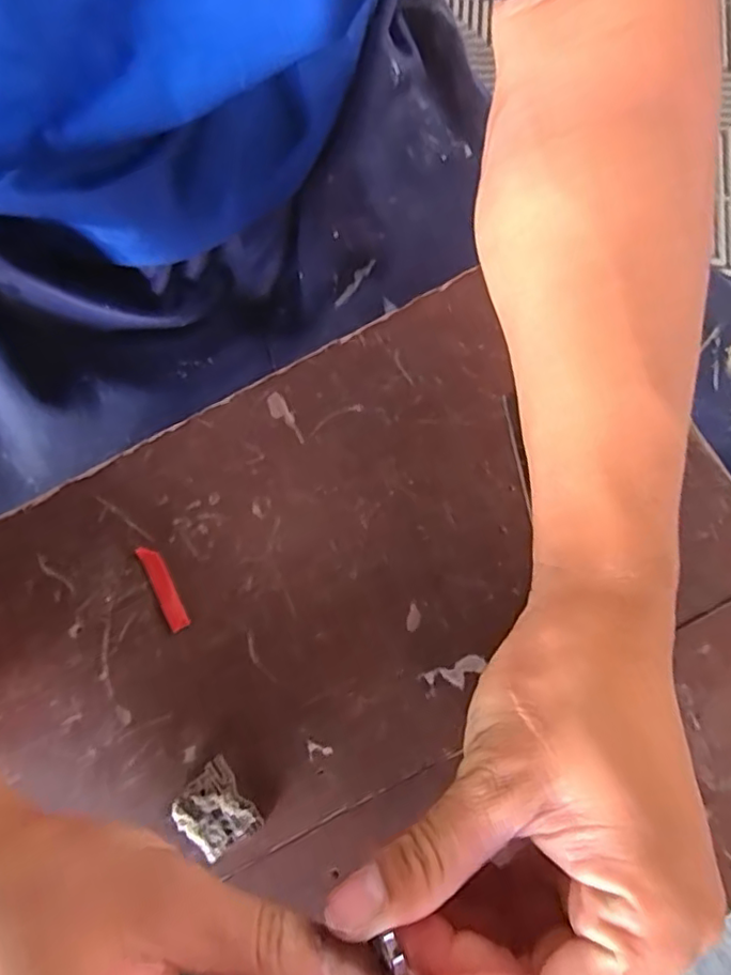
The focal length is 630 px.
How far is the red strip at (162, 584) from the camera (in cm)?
25.3
